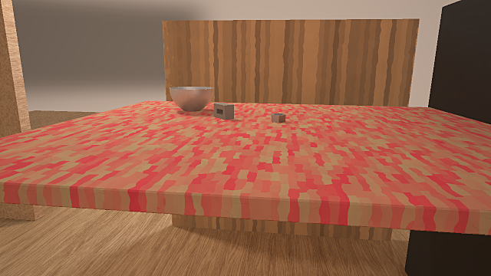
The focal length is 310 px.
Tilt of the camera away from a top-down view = 77°
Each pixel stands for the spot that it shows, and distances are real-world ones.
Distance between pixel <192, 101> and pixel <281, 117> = 313 mm
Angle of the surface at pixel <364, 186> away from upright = 90°
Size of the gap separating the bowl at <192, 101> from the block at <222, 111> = 88 mm
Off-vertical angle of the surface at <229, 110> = 0°
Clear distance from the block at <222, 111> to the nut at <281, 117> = 110 mm
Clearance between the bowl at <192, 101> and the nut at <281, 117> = 252 mm
